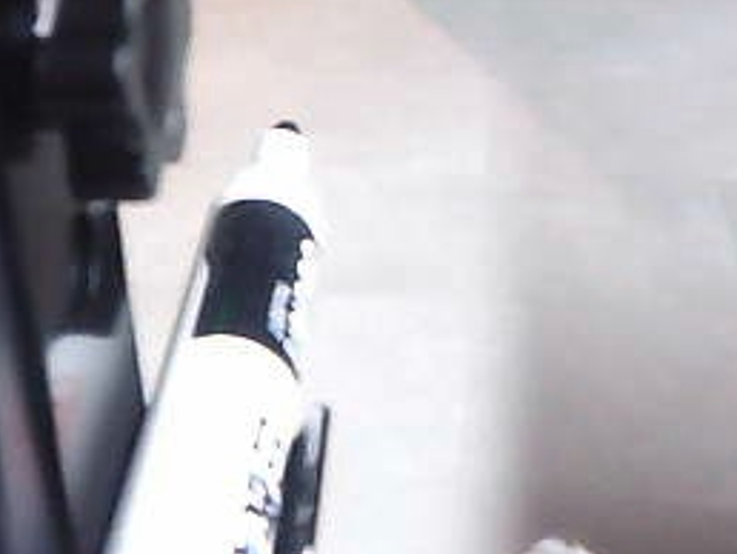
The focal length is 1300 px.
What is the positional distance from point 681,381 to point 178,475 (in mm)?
1373

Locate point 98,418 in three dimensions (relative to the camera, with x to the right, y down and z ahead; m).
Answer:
(-0.023, 0.012, 0.112)

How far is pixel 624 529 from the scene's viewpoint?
1.28 metres

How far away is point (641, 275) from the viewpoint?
5.206 ft

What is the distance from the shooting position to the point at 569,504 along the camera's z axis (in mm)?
1296

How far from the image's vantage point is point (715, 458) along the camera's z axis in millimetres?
1355

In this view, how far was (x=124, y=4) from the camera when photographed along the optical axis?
8.5 cm

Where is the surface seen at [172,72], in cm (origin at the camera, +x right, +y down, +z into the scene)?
(-1.5, -1.5, 9.6)

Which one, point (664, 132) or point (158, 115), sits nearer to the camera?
point (158, 115)

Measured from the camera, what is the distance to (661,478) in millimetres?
1333

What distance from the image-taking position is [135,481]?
117 mm

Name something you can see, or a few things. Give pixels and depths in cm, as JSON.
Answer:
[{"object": "marker pen", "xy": [229, 429], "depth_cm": 12.0}]

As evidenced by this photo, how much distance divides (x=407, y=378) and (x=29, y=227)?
1343 mm

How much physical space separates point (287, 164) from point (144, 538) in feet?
0.21

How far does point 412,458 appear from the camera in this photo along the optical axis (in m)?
1.33

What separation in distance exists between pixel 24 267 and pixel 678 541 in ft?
4.08
